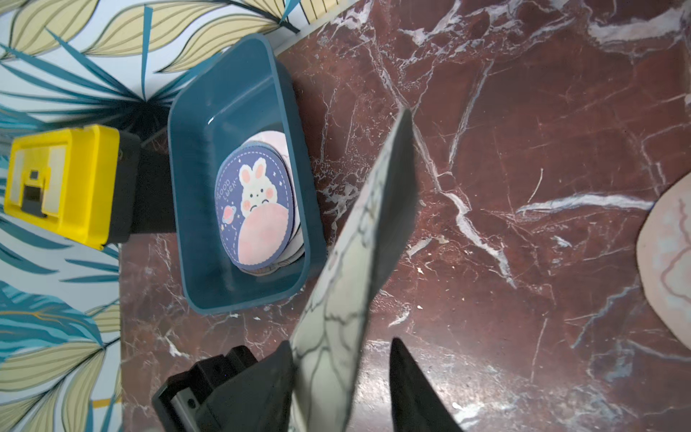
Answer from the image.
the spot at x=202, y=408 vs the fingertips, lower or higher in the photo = lower
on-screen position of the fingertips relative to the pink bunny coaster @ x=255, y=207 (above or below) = below
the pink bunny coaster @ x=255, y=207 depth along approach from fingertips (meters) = 0.270
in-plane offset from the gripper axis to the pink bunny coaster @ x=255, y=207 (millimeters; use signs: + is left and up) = (130, -71)
